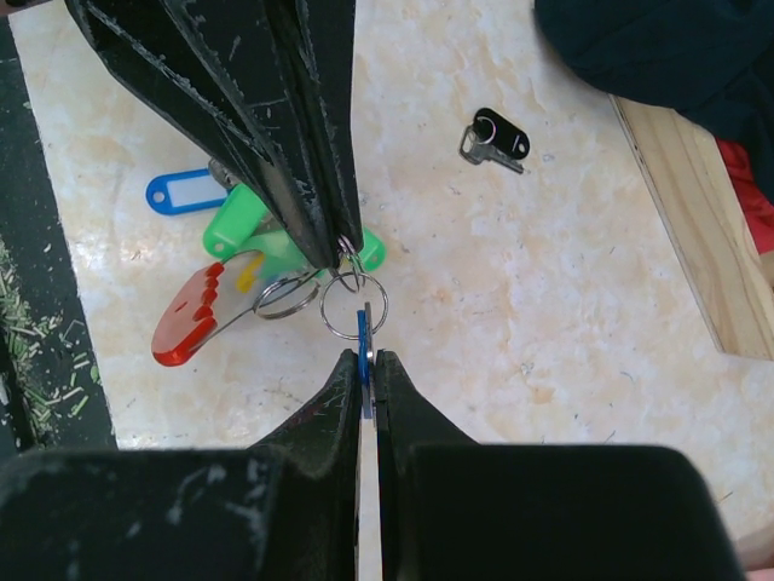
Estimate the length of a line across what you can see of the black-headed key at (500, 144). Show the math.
Actual span ≈ 4.8 cm
Edge pixels: (467, 129), (527, 157)
Span in pixels = sqrt((527 - 467)^2 + (157 - 129)^2) = 66 px
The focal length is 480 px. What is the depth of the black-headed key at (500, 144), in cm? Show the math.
Distance = focal length * actual span / span in pixels = 480 * 4.8 / 66 = 34.9 cm
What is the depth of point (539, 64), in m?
0.337
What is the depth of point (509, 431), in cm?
34.5
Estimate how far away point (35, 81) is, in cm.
23.6
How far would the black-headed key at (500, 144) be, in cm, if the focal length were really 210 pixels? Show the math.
Distance = focal length * actual span / span in pixels = 210 * 4.8 / 66 = 15.3 cm
